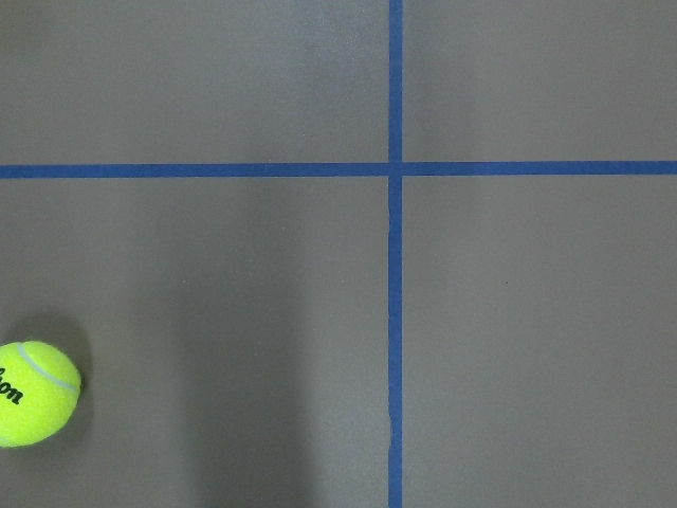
Depth of the surface at [443, 61] from the viewer (mm)? Answer in a sentence.
Its depth is about 366 millimeters.

what depth is the surface at [57, 326] at
Answer in mm. Tell me briefly.
Close to 368 millimeters.

Depth to the surface at [355, 242], please. Answer in mm. Answer in a sentence.
The camera is 365 millimeters from the surface at [355, 242].

Find the distance between the surface at [386, 203] and the camera. Answer in mm. Tell me briefly.
366 millimeters.

Determine whether the surface at [11, 277] is positioned at a distance of less than 300 millimeters from the camera. Answer yes or no.
no

